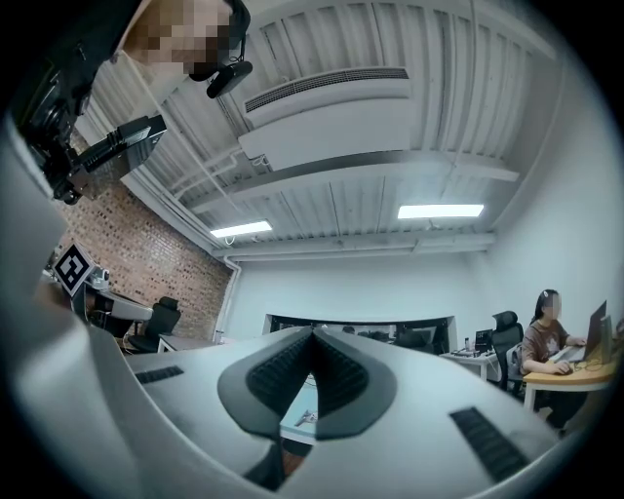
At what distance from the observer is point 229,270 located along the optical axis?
3.36m

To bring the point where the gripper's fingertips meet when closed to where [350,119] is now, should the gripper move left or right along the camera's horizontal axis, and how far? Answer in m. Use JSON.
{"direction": "right", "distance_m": 0.322}

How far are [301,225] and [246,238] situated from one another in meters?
1.37

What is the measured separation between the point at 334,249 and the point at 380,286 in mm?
1107

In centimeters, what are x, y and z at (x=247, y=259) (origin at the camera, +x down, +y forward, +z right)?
(25.1, 302.7, -142.4)

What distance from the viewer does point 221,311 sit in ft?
8.93

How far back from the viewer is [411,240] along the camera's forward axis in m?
2.05

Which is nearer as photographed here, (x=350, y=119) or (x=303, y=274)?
(x=350, y=119)

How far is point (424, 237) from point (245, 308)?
3.63 meters

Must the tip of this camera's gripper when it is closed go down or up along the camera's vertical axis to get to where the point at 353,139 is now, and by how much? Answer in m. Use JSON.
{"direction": "up", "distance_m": 1.036}

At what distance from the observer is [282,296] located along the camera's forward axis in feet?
9.41

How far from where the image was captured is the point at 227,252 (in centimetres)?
289.8

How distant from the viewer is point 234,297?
305.3 cm

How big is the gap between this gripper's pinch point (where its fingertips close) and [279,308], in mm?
2963

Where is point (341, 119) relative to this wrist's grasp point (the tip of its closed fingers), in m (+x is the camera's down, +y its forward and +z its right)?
(-1.136, 0.886, 0.249)

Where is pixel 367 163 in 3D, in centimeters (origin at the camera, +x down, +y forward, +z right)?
(-89.1, 136.8, 56.7)

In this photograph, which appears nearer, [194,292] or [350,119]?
[350,119]

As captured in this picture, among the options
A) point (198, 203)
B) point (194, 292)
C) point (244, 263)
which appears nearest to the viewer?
point (198, 203)

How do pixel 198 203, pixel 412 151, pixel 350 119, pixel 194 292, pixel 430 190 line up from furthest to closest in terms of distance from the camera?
pixel 194 292, pixel 198 203, pixel 430 190, pixel 412 151, pixel 350 119

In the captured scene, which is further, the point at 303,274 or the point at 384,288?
the point at 303,274

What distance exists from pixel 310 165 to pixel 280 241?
5.928 feet

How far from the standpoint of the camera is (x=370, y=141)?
1.12 meters

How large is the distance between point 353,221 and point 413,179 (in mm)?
1173

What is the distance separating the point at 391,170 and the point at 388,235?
1.27 metres

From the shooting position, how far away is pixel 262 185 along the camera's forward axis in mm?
1672

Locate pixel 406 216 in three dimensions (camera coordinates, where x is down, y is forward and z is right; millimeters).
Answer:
(-356, 1490, 1055)

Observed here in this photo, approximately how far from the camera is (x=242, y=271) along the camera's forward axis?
340.0cm
